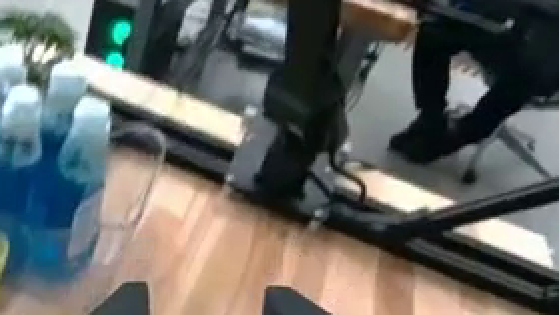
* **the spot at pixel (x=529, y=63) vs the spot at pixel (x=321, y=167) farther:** The spot at pixel (x=529, y=63).
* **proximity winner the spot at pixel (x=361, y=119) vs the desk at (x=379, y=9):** The desk at (x=379, y=9).
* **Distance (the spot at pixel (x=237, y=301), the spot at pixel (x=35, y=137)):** 0.25 metres.
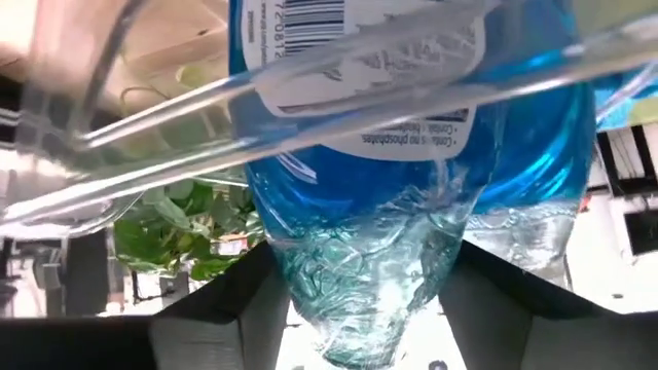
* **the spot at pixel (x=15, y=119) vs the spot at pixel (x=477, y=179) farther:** The spot at pixel (x=15, y=119).
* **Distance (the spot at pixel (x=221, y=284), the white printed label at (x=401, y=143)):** 0.05 metres.
